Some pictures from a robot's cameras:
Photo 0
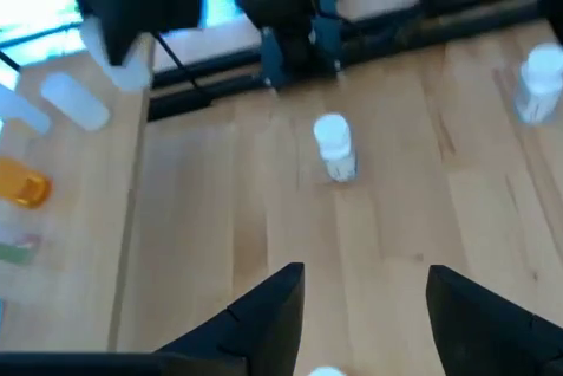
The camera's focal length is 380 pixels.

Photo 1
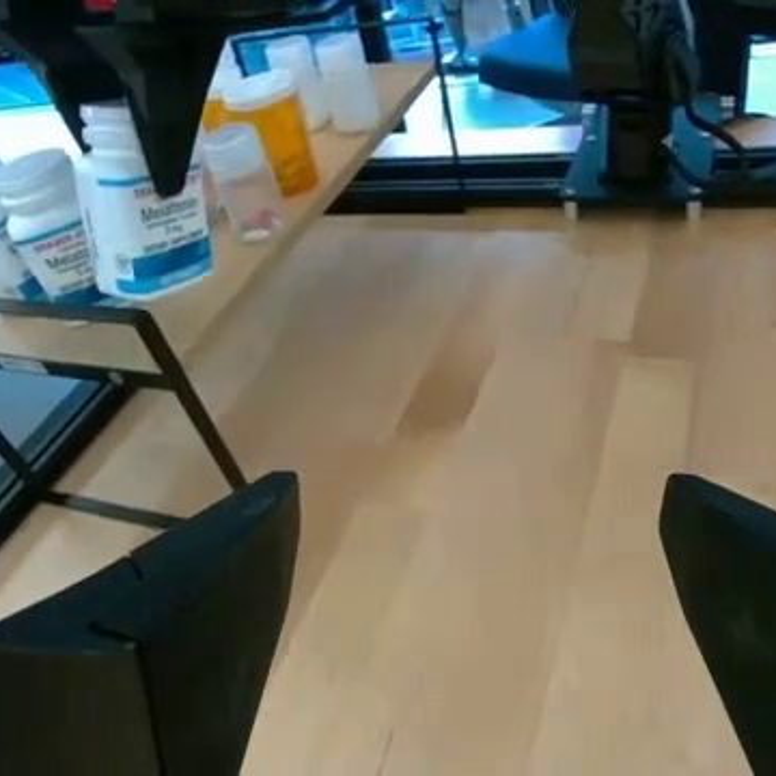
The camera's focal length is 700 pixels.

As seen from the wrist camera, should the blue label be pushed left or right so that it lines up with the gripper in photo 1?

Right

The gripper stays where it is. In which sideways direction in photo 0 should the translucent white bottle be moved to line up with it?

Right

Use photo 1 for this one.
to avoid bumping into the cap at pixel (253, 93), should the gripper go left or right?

Right

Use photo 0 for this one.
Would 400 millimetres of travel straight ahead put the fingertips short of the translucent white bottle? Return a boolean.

False

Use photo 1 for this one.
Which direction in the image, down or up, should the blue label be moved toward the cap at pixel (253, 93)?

Up

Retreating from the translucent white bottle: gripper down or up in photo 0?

Down

